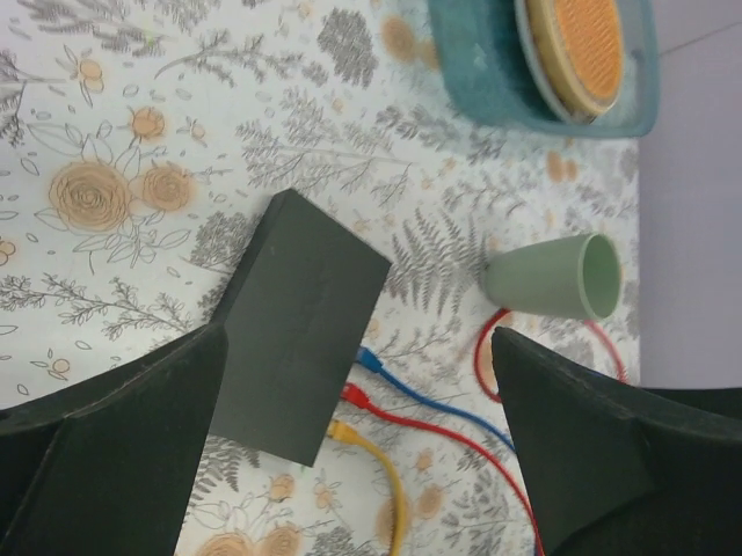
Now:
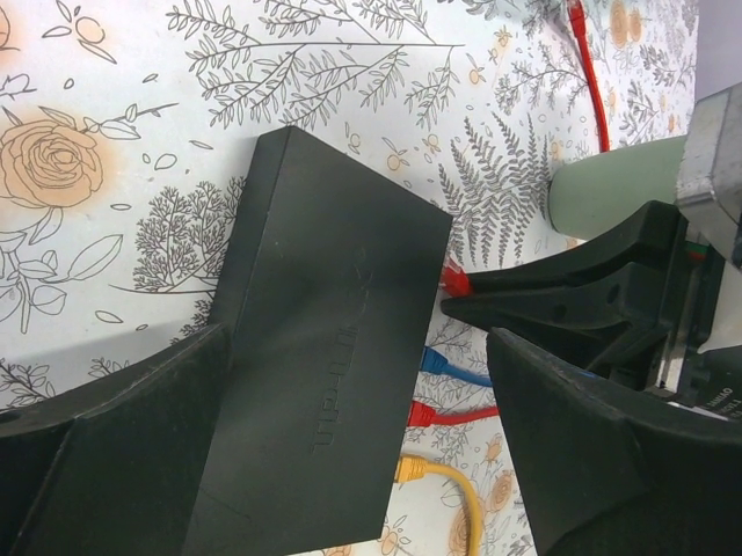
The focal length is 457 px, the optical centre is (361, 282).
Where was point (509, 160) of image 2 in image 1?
[451, 242]
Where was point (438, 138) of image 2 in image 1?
[394, 217]
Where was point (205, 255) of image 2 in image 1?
[231, 252]
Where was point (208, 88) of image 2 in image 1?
[250, 165]
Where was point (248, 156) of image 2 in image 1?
[266, 204]
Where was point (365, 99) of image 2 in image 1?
[344, 185]
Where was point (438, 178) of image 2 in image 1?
[392, 242]
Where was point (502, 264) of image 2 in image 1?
[440, 314]
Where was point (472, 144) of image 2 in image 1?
[420, 226]
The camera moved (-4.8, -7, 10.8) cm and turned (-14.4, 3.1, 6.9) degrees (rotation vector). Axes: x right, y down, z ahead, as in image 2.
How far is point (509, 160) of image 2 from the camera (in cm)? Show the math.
In image 1: (451, 242)
Lens distortion: small
With the camera's turn undone = (451, 242) rotated by (14.4, -3.1, -6.9) degrees = (417, 112)
Parallax in x = 417 - 509 = -92 px
Pixels from centre = 417 - 361 = 56 px
Depth = (focal length × move right - pixels from centre × move ahead) / parallax = (457 × (-4.8) - 56 × 10.8) / (-92) = (-2193.6 - 604.8) / (-92) = -2798.4 / (-92) = 30.4 cm
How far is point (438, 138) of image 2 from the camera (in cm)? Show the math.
In image 1: (394, 217)
Lens distortion: small
With the camera's turn undone = (394, 217) rotated by (14.4, -3.1, -6.9) degrees = (355, 91)
Parallax in x = 355 - 438 = -83 px
Pixels from centre = 355 - 361 = -6 px
Depth = (focal length × move right - pixels from centre × move ahead) / parallax = (457 × (-4.8) - (-6) × 10.8) / (-83) = (-2193.6 - (-64.8)) / (-83) = -2128.8 / (-83) = 25.6 cm
